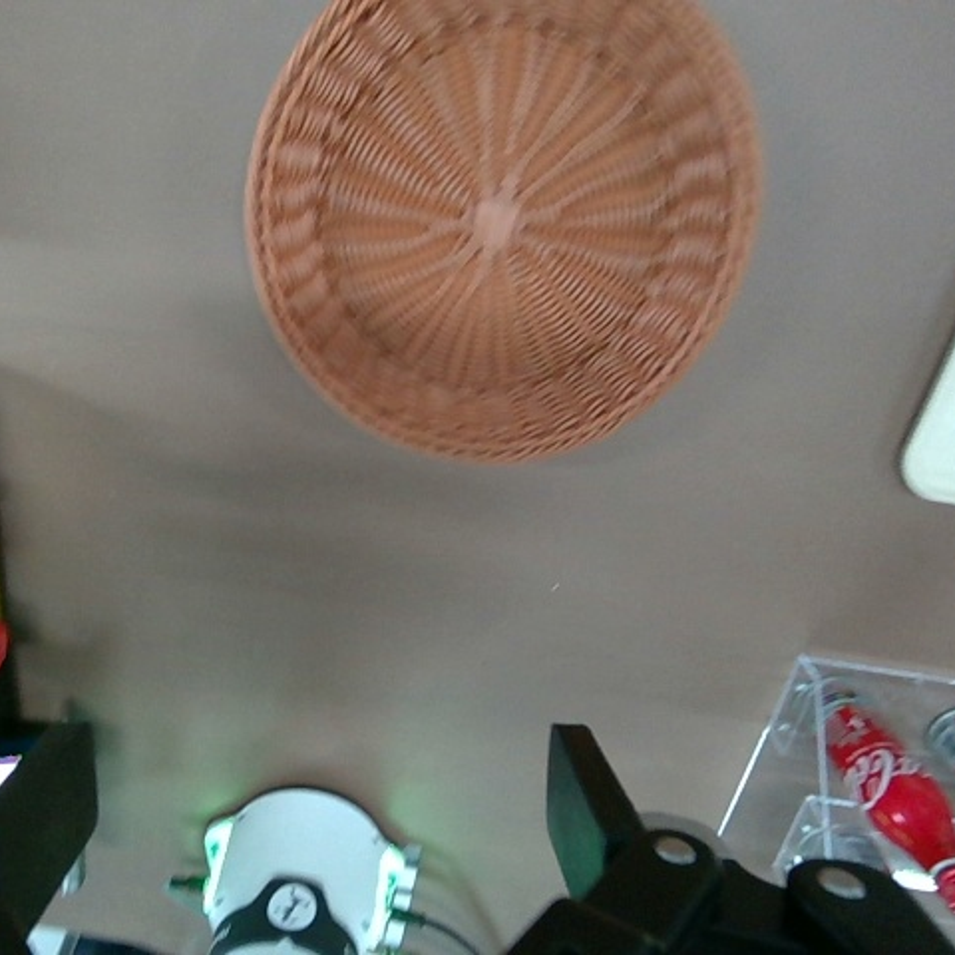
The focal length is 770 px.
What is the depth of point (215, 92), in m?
0.481
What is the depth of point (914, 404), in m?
0.528
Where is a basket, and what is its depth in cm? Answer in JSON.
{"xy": [506, 190], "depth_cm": 48.2}
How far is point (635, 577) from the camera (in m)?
0.597
